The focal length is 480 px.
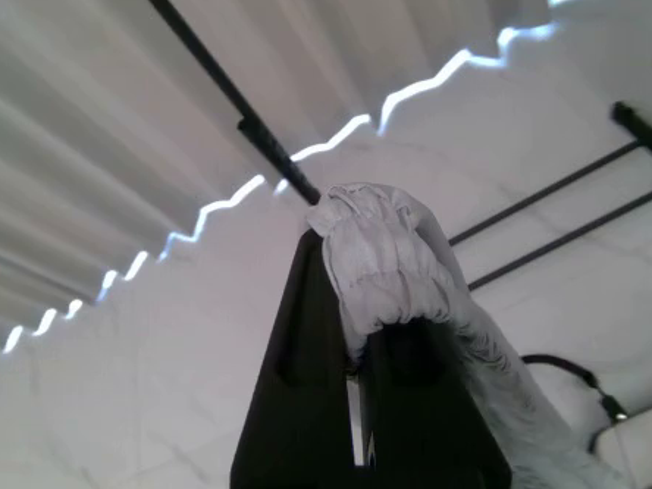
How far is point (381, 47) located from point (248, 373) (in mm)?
1047

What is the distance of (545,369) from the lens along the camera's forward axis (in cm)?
106.5

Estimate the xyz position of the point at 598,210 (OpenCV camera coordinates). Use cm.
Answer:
(65.2, -8.1, 117.8)

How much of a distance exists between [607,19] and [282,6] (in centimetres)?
93.6

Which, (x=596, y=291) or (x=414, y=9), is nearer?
(x=596, y=291)

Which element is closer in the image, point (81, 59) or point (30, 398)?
point (81, 59)

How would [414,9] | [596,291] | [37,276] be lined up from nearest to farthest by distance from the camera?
1. [596,291]
2. [414,9]
3. [37,276]

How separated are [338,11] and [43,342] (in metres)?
1.646

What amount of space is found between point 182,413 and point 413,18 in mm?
1353

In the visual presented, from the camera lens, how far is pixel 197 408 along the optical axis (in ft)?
4.607

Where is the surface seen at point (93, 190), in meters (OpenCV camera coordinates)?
(-0.742, -0.173, 1.474)

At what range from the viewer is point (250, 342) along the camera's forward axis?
1.436 m

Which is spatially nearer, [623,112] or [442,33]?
[623,112]

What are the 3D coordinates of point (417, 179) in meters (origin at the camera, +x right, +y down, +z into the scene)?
(0.272, -0.193, 1.448)

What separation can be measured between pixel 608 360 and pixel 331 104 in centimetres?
103.6

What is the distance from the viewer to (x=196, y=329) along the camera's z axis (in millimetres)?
1544

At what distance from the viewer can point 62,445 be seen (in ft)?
5.113

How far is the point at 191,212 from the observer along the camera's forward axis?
170.2 centimetres

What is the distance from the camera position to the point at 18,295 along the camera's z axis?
171.9cm

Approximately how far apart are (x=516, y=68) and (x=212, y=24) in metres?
0.904

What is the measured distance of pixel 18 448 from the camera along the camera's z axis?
1.641m

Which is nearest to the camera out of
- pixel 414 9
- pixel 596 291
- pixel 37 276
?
pixel 596 291

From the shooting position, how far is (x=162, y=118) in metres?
1.369
